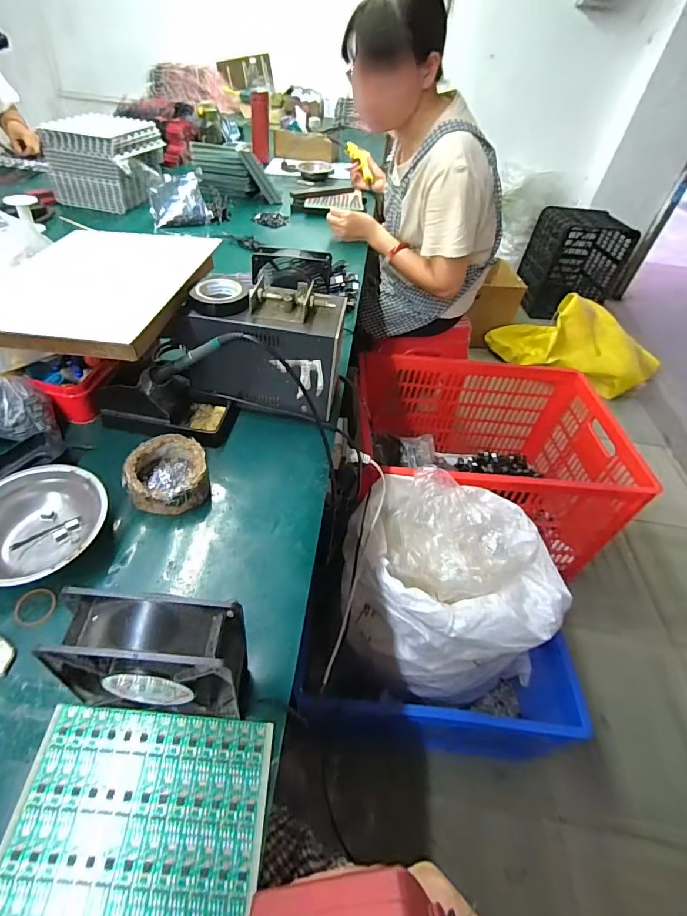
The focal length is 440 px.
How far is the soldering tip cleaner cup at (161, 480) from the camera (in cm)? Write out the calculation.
Edge pixels: (122, 475), (208, 475)
True size ≈ 9.5 cm
Size in pixels = 208 - 122 = 86 px
Distance from the camera = focal length · true size / size in pixels = 440 · 9.5 / 86 = 48.6 cm
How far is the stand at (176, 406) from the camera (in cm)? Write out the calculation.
Edge pixels: (96, 391), (237, 418)
True size ≈ 17.8 cm
Size in pixels = √((237 - 96)² + (418 - 391)²) = 144 px
Distance from the camera = focal length · true size / size in pixels = 440 · 17.8 / 144 = 54.4 cm
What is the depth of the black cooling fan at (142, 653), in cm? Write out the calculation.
Edge pixels: (34, 653), (249, 674)
True size ≈ 15.6 cm
Size in pixels = √((249 - 34)² + (674 - 653)²) = 216 px
Distance from the camera = focal length · true size / size in pixels = 440 · 15.6 / 216 = 31.8 cm
